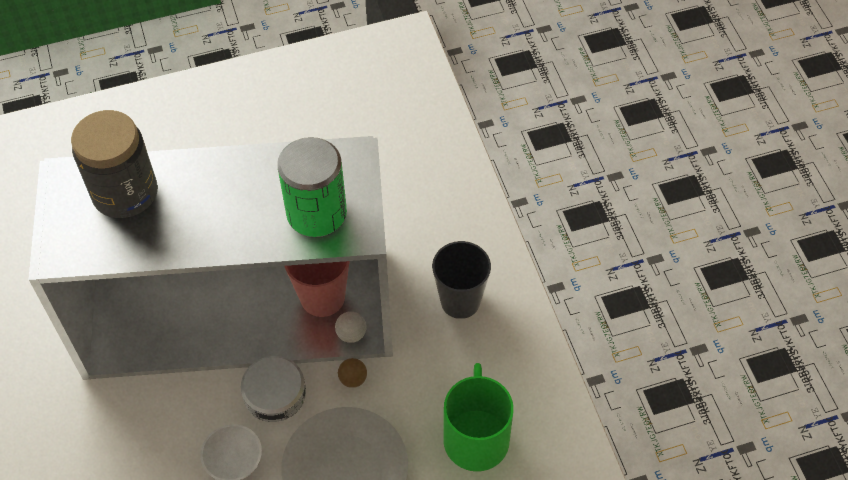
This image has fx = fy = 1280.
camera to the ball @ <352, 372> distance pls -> About 1.7 meters from the camera.
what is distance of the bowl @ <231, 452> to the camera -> 1.7 meters, roughly.
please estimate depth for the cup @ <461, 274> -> Roughly 1.8 meters.
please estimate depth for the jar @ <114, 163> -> Approximately 1.5 meters.
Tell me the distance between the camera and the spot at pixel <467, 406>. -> It's about 1.7 meters away.
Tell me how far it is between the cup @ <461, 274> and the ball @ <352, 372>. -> My estimate is 0.2 meters.
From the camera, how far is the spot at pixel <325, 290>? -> Maybe 1.7 meters.
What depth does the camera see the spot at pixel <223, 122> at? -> I'd say 2.0 meters.
